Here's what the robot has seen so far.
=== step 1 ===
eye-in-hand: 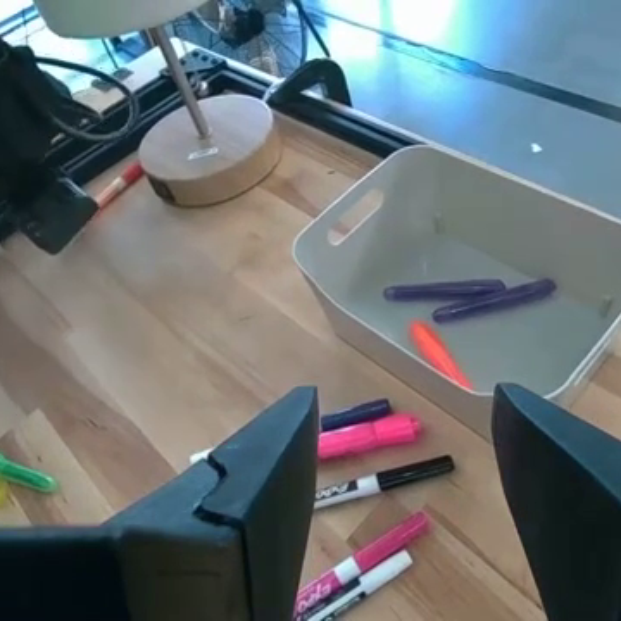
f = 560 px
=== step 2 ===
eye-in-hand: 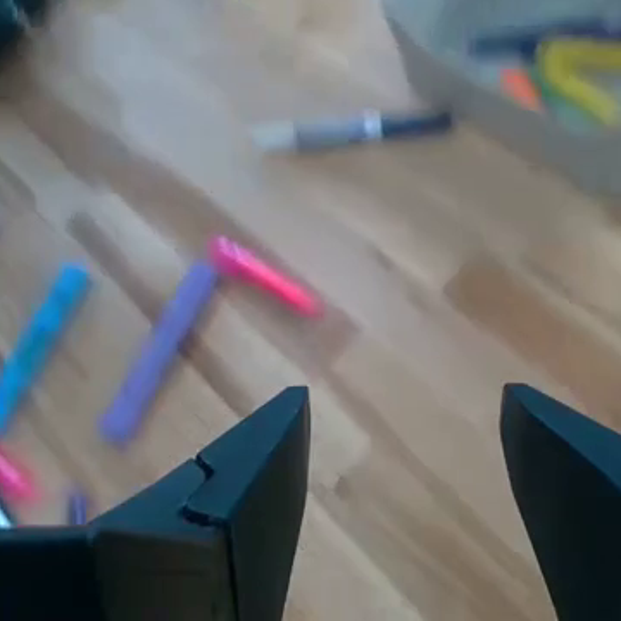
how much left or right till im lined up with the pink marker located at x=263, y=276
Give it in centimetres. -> The lateral offset of the pink marker located at x=263, y=276 from the gripper fingertips is 7.1 centimeters to the left.
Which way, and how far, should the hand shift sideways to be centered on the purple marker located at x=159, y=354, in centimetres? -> The sideways correction needed to align the end effector with the purple marker located at x=159, y=354 is 13.6 centimeters to the left.
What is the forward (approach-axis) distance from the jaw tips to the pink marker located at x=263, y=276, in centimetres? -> Along where the gripper points, the separation between its tips and the pink marker located at x=263, y=276 is 23.6 centimeters.
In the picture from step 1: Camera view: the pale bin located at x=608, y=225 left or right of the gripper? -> Aligning the TCP with the pale bin located at x=608, y=225 requires a shift to the right.
